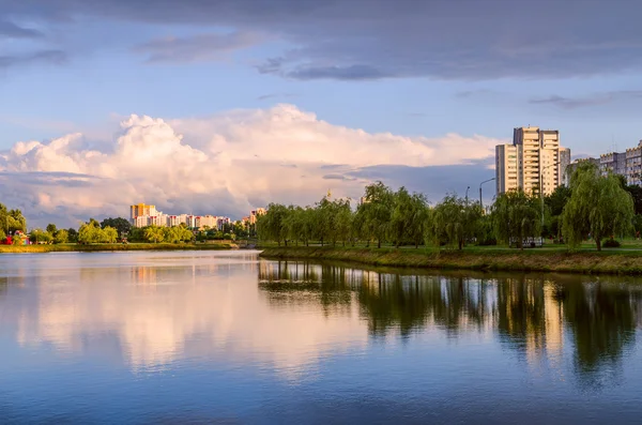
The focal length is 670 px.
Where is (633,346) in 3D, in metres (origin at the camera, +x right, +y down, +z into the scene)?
(11.12, 4.75, 23.81)

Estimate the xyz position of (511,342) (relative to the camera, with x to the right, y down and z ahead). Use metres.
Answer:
(7.11, 4.82, 24.97)

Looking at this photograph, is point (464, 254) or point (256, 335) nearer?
point (256, 335)

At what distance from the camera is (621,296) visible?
39250 mm

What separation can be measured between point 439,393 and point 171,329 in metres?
14.9

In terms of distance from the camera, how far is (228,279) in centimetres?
6041

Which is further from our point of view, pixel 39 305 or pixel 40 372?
pixel 39 305

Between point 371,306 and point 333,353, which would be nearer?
point 333,353

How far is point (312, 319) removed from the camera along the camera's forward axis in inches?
1240

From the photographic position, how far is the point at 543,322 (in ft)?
96.8

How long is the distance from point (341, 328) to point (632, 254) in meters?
36.0

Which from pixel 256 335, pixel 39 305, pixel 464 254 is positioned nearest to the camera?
pixel 256 335

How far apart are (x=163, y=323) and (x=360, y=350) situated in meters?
11.2

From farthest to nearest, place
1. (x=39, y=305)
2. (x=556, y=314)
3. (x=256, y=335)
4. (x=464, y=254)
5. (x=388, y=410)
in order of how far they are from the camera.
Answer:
(x=464, y=254) > (x=39, y=305) > (x=556, y=314) > (x=256, y=335) > (x=388, y=410)

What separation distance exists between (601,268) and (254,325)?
3574 cm

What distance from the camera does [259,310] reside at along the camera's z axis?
35.4 meters

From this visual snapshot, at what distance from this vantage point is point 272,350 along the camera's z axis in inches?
926

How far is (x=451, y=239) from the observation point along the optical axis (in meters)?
69.4

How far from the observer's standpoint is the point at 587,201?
57.2 metres

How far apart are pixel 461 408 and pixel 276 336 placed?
38.4ft

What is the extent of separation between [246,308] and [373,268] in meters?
40.8

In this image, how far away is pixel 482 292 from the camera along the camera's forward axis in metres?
43.6

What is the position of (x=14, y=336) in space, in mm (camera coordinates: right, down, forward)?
(-12527, 5072, 27391)
